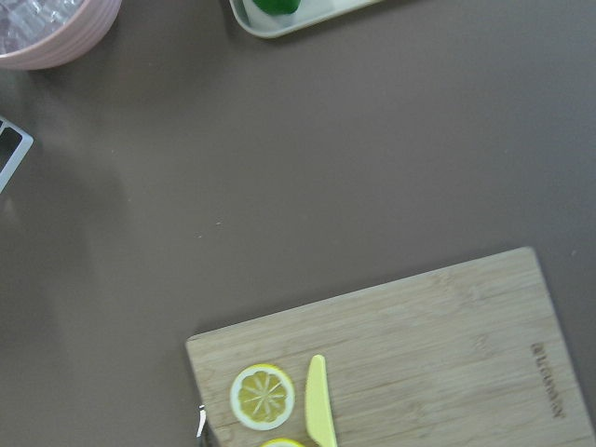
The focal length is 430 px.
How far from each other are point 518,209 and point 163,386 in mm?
376

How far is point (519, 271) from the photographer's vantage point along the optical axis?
0.389 meters

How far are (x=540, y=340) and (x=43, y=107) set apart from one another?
526 mm

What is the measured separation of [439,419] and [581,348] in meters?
0.147

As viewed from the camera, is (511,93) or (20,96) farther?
(20,96)

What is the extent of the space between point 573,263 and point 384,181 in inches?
7.45

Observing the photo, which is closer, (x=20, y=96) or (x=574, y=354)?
(x=574, y=354)

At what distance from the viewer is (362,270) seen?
411 millimetres

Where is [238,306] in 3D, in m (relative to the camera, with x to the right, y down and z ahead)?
(-0.057, 0.078, 0.416)

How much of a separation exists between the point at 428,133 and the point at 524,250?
137mm

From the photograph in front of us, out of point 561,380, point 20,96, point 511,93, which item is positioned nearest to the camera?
point 561,380

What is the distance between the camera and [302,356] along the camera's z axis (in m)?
0.395

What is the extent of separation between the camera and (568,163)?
0.403 m

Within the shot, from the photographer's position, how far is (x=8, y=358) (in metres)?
0.428

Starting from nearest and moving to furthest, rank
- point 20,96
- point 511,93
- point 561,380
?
point 561,380, point 511,93, point 20,96

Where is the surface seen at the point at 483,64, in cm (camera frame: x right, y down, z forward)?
(17.7, -15.4, 41.2)

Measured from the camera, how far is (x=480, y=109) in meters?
0.411

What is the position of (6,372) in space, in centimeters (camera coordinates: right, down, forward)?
(-29.0, 14.5, 42.7)

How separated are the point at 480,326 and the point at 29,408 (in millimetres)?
439

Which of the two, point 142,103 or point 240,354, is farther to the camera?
point 142,103

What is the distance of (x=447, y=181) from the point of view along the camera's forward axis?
41.0 centimetres

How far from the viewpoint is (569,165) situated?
0.403 m

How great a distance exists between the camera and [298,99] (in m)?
0.422
